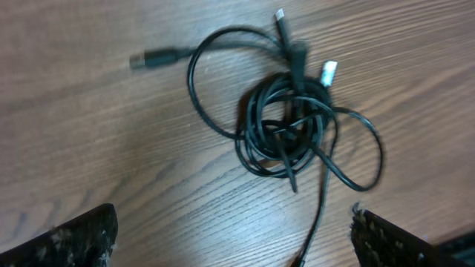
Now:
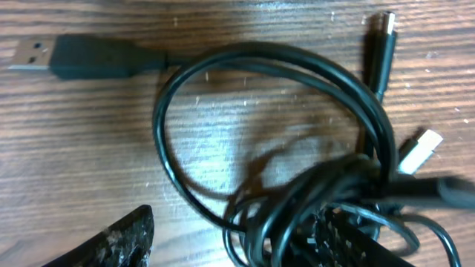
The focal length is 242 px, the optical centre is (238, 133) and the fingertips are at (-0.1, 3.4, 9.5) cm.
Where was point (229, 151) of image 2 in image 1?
[228, 95]
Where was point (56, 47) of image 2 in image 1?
[145, 56]
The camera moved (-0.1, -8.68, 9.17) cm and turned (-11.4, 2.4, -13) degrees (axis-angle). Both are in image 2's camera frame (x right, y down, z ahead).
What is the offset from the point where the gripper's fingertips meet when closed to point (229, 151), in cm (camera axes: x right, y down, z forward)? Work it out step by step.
Match in image 1: (228, 95)
Lens distortion: small
Without the rotation = (228, 95) rotated by (11.4, -2.4, 13) degrees = (232, 41)
Parallax in y = 41 - 151 = -110 px
Pixels from centre = 41 - 133 = -92 px
Depth = (focal length * move down - pixels from centre * move ahead) / parallax = (242 * (-8.68) - (-92) * 9.17) / (-110) = (-2100.56 - (-843.64)) / (-110) = -1256.92 / (-110) = 11.4 cm
Right of the camera = (x - centre x) * depth / focal length = (229 - 238) * 11.4 / 242 = -0.4 cm
Down from the camera = (y - centre y) * depth / focal length = (151 - 133) * 11.4 / 242 = 0.8 cm
Offset = (right, down, depth) - fingertips = (-0.4, 0.8, 11.4) - (-0.1, 3.4, 9.5) = (-0.3, -2.6, 1.9) cm
Between the fingers? no
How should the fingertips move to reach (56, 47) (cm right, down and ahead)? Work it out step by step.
Match in image 1: (145, 56)
Lens distortion: small
Without the rotation = (145, 56) rotated by (11.4, -2.4, 13) degrees = (151, -26)
Parallax in x = 151 - 56 = 95 px
Pixels from centre = 151 - 238 = -87 px
Depth = (focal length * move right - pixels from centre * move ahead) / parallax = (242 * (-0.1) - (-87) * 9.17) / 95 = (-24.2 - (-797.79)) / 95 = 773.59 / 95 = 8.1 cm
Right of the camera = (x - centre x) * depth / focal length = (56 - 238) * 8.1 / 242 = -6.1 cm
Down from the camera = (y - centre y) * depth / focal length = (47 - 133) * 8.1 / 242 = -2.9 cm
Offset = (right, down, depth) - fingertips = (-6.1, -2.9, 8.1) - (-0.1, 3.4, 9.5) = (-6.0, -6.3, -1.4) cm
Between the fingers? no
